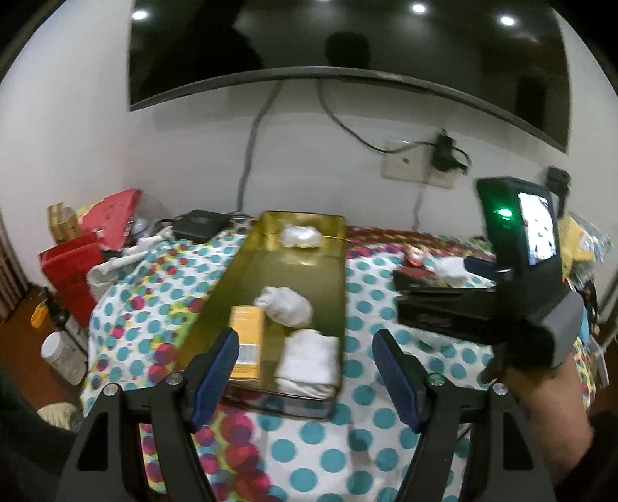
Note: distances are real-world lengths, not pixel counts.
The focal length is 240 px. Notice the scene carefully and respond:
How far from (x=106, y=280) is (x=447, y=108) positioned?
75.0cm

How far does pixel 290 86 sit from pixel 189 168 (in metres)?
0.291

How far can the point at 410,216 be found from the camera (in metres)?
0.491

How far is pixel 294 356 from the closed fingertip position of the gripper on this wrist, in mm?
80

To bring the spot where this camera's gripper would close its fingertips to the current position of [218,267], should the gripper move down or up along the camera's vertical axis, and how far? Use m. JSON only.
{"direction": "up", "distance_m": 0.032}

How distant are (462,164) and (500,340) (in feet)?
1.435

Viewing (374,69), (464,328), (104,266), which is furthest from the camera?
(104,266)

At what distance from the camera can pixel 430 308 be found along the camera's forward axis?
137 mm

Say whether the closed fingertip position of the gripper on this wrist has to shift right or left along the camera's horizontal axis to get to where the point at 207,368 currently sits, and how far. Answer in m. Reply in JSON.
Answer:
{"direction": "left", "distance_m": 0.037}

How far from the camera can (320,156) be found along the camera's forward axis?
17.34 inches

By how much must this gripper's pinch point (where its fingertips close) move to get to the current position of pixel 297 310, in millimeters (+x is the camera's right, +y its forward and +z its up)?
(-8, 131, -15)

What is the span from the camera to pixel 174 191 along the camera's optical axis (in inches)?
19.99

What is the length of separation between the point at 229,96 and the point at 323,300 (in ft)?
1.422

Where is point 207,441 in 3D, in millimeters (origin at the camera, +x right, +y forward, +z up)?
(-93, 168, -168)

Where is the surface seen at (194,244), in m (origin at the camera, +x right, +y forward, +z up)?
(-0.223, 0.443, 0.045)

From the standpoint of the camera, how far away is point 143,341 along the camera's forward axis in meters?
0.256

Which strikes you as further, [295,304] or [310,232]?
[310,232]

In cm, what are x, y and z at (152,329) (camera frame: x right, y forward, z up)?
(-21.3, 27.4, -8.8)

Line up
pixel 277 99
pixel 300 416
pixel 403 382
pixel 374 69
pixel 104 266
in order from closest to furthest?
pixel 403 382 → pixel 300 416 → pixel 374 69 → pixel 104 266 → pixel 277 99

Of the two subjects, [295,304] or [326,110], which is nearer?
[295,304]

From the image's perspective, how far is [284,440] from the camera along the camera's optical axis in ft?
0.585

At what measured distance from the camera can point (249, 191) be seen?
499 mm

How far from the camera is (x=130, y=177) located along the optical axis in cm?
48.3

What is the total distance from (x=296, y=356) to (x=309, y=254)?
0.242 m

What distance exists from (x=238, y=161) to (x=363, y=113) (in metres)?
0.278

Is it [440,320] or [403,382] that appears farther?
[440,320]

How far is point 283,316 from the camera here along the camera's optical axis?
253 mm
